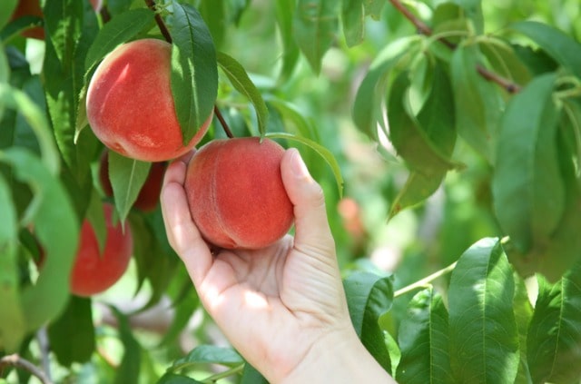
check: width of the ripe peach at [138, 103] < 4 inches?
Yes
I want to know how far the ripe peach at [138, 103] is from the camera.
About 36.4 inches
